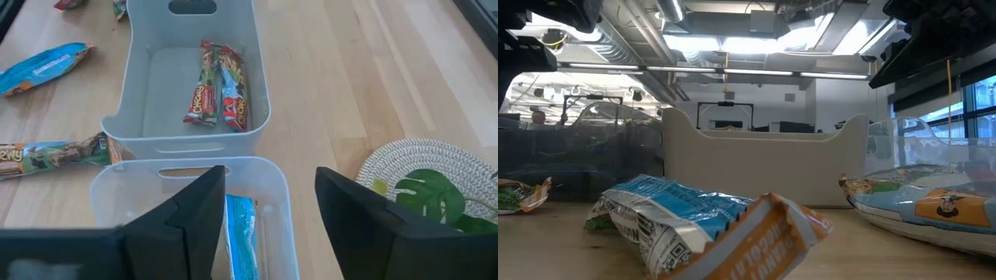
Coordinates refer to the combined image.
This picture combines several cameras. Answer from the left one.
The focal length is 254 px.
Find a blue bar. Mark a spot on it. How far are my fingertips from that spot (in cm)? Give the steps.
Where the fingertips would meet: pixel (274, 182), depth: about 10.9 cm
Blue bar: pixel (241, 233), depth: about 21.9 cm
Ahead = object depth - fingertip depth = 21.9 - 10.9 = 11.0 cm
Right of the fingertips: about -1.8 cm
Down from the fingertips: about 6.3 cm
Total distance = sqrt(ahead^2 + right^2 + down^2) = sqrt(11.0^2 + (-1.8)^2 + 6.3^2) = 12.8 cm
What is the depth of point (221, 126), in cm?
28.8
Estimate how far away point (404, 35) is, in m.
0.396
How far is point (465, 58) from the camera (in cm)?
37.8
